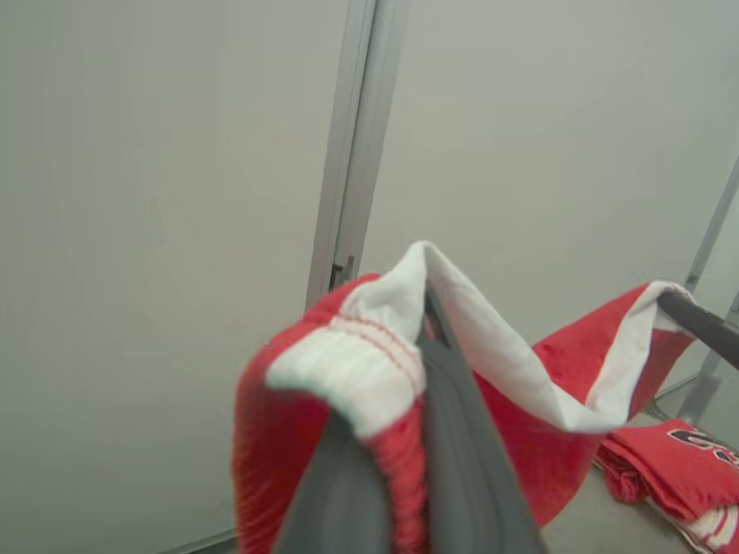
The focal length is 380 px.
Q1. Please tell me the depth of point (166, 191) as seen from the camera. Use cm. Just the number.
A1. 37.4

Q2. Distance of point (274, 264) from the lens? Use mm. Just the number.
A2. 441

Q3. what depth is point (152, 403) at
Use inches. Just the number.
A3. 17.7

